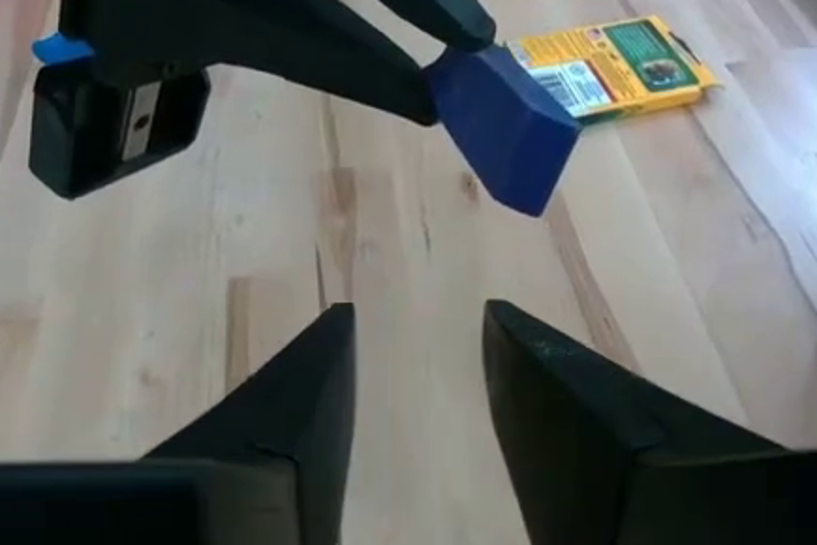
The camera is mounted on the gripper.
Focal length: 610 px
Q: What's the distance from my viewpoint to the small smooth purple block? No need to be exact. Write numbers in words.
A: eleven centimetres
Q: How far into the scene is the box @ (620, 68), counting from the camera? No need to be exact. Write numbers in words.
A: thirty-seven centimetres
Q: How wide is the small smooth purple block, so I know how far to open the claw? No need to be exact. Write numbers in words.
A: two centimetres
